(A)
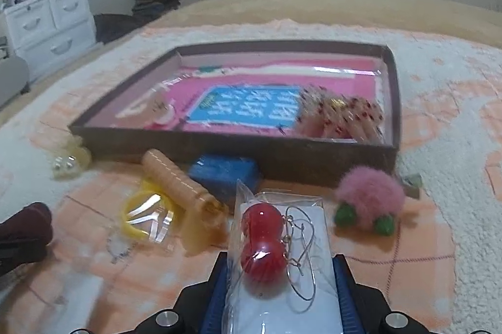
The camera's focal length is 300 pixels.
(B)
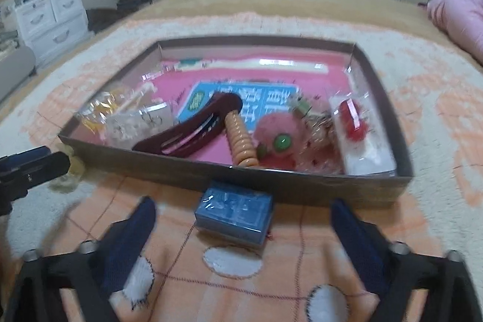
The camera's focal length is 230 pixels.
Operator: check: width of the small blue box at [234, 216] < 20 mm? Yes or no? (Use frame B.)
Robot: No.
